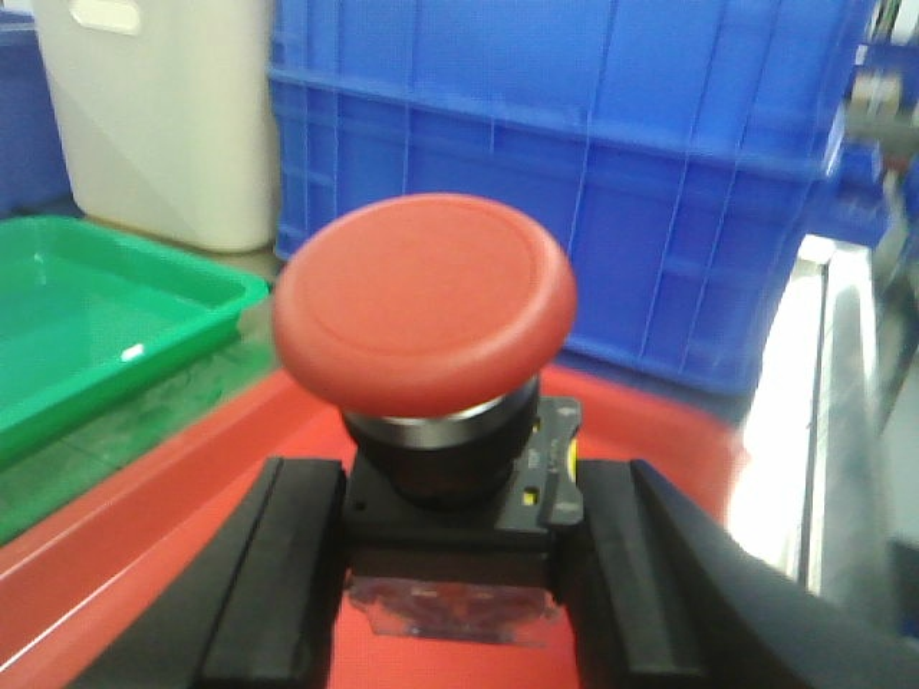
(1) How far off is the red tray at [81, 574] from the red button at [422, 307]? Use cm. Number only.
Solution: 28.5
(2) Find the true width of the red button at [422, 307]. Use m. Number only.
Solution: 0.037
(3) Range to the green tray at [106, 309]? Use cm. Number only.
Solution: 52.8
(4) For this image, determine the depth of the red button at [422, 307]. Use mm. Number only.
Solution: 83
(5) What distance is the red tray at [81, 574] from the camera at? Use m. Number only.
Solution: 0.297
